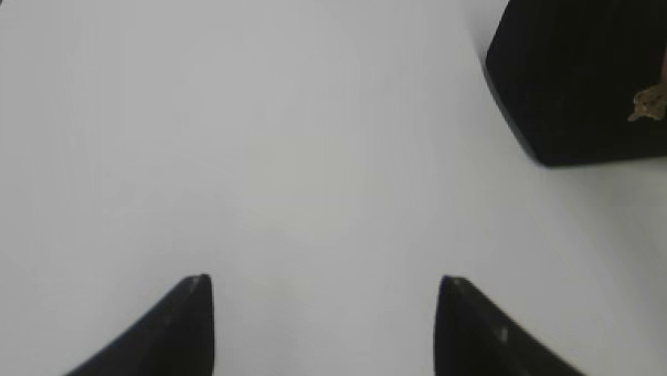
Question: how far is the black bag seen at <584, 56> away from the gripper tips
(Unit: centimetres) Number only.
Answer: 31.6

